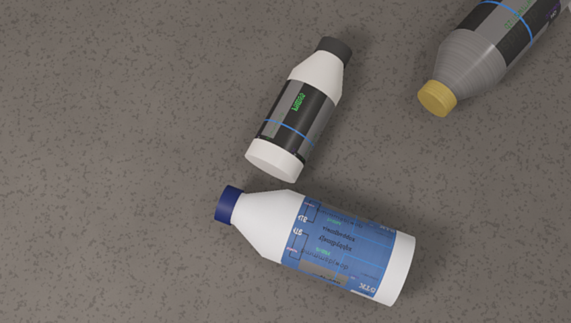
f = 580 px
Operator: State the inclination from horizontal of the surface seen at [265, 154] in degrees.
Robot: 13
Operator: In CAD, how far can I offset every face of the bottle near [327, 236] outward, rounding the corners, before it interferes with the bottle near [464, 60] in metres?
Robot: 0.104
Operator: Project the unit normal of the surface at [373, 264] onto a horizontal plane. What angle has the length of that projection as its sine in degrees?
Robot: 12
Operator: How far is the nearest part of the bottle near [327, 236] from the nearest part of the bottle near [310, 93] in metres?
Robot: 0.009
